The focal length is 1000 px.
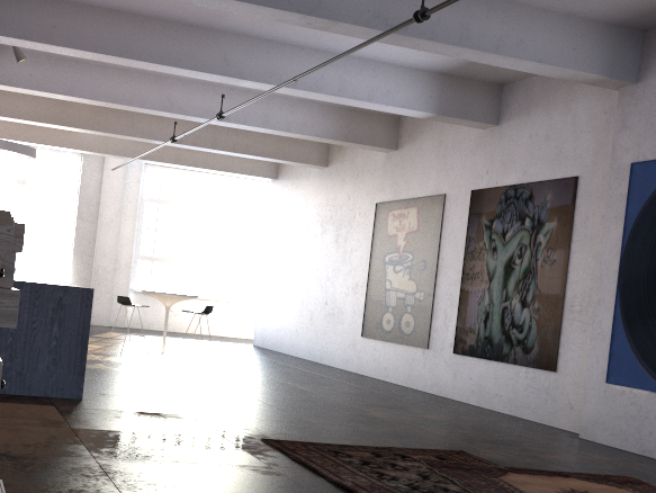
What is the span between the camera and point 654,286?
9195 mm

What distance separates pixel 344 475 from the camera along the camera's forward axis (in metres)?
6.01

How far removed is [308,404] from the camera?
10120 millimetres

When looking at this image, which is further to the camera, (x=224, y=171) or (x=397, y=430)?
(x=224, y=171)

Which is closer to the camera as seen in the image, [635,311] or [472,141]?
[635,311]

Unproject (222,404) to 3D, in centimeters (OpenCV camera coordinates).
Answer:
(-99, 148, 924)

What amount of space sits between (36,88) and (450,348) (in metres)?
6.52

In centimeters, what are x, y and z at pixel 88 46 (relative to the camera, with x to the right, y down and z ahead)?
(-259, -215, 1078)

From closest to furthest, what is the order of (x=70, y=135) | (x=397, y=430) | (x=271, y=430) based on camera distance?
(x=271, y=430) → (x=397, y=430) → (x=70, y=135)

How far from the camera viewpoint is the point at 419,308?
14.0 metres

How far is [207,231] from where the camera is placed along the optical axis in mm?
23233

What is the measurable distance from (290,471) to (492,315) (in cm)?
648

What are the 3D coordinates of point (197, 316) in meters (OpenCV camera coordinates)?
(-3.04, 1.63, 22.99)

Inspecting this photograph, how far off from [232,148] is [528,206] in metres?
7.01

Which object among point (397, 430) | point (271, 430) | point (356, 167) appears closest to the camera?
point (271, 430)

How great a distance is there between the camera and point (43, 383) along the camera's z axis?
8304mm

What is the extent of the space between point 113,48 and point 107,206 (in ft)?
37.6

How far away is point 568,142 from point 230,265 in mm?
13293

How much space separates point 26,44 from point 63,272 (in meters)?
11.5

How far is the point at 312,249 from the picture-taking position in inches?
718

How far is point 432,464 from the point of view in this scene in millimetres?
6843

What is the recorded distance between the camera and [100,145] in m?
19.4

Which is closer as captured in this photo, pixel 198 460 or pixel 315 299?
pixel 198 460
